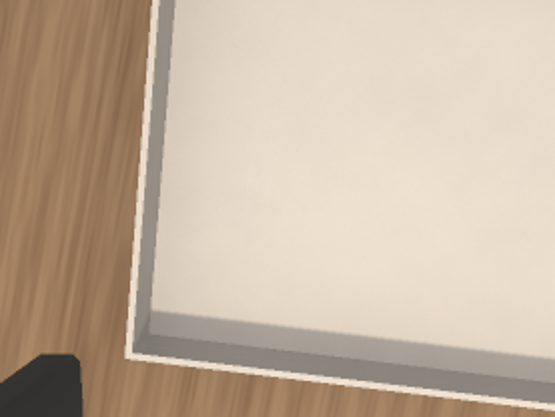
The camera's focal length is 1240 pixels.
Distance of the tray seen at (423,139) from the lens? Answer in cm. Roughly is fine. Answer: Depth: 45 cm.
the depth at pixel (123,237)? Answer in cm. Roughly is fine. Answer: About 48 cm.
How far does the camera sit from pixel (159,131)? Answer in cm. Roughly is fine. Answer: Around 46 cm.
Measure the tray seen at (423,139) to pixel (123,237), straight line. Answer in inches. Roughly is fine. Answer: Estimated: 5 in.
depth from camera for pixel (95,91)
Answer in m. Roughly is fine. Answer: About 0.47 m from the camera.
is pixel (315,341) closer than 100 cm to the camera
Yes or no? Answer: yes
